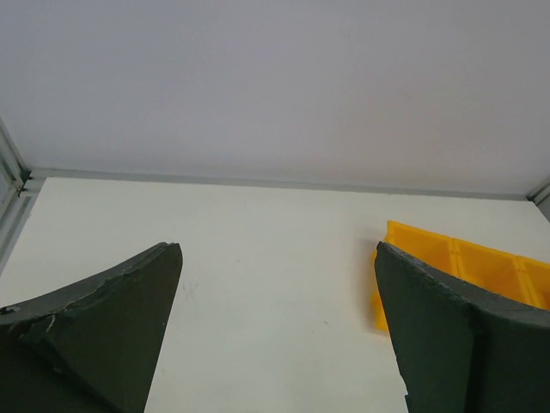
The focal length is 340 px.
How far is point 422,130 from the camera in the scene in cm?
67.0

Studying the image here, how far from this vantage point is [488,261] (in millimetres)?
605

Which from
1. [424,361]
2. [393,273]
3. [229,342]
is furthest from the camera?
[229,342]

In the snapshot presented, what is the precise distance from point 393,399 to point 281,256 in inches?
10.72

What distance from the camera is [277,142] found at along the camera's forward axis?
2.149 feet

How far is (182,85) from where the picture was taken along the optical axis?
0.55 metres

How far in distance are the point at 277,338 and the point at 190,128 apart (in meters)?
0.39

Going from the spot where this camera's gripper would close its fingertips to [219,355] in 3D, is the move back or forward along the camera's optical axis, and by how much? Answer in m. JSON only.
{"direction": "forward", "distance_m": 0.321}

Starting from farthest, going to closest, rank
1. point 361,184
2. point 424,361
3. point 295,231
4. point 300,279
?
point 361,184, point 295,231, point 300,279, point 424,361

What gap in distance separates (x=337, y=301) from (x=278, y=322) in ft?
0.35

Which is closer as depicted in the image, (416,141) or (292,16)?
(292,16)

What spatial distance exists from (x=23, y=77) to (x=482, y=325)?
65.3cm

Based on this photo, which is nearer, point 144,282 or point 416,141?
point 144,282

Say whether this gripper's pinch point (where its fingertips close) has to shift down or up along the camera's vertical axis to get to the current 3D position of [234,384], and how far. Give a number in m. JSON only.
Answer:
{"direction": "down", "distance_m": 0.216}

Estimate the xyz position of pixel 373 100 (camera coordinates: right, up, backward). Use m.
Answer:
(0.177, 0.198, -0.607)

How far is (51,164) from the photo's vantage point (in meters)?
0.64

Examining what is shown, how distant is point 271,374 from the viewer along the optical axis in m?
0.47

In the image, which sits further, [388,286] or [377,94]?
[377,94]

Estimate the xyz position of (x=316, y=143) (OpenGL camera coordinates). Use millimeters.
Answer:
(82, 132, -668)

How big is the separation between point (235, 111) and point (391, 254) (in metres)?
0.52

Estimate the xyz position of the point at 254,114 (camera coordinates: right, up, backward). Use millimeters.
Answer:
(-37, 171, -602)

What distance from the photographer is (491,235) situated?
0.73 metres

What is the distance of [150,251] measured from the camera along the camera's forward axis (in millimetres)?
128

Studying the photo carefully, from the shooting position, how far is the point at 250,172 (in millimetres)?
706

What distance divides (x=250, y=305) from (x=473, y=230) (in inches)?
20.72

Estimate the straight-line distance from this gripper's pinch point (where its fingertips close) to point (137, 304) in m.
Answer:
0.06

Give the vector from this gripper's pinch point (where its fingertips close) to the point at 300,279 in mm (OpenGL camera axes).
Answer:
(42, -100, -424)
